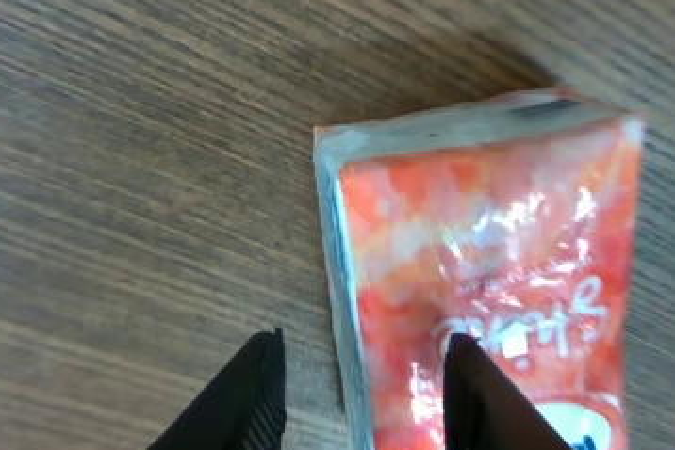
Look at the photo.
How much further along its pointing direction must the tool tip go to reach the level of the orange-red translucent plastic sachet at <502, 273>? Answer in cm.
0.6 cm
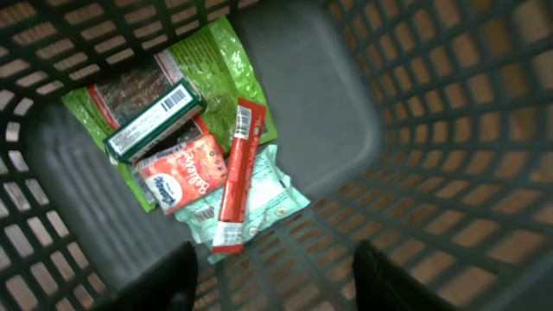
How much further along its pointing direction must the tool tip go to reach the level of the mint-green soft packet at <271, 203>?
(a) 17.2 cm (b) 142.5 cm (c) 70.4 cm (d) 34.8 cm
(a) 17.2 cm
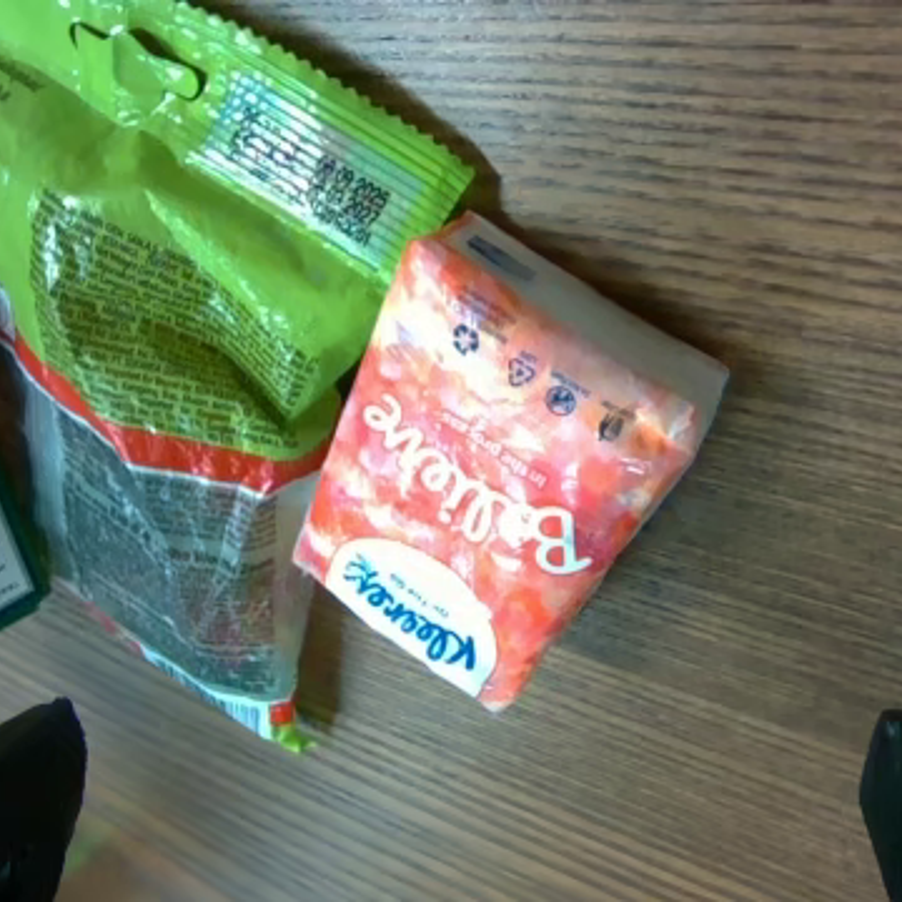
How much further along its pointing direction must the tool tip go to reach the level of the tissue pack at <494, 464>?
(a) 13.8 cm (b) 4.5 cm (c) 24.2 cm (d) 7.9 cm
(b) 4.5 cm
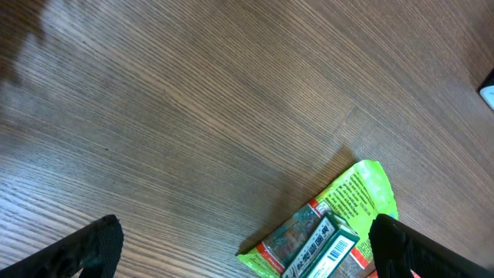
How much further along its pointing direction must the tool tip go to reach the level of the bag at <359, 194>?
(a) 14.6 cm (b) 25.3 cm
(a) 14.6 cm
